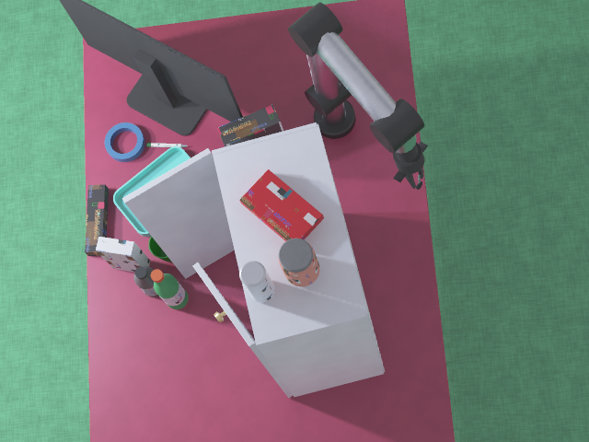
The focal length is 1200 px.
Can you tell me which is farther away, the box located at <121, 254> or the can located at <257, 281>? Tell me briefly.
The box, I'd say.
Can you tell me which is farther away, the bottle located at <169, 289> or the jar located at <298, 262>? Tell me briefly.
The bottle, I'd say.
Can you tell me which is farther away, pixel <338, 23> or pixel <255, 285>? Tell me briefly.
Pixel <338, 23>, I'd say.
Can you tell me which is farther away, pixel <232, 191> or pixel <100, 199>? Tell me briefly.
Pixel <100, 199>, I'd say.
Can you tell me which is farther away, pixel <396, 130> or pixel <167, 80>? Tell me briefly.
Pixel <167, 80>, I'd say.
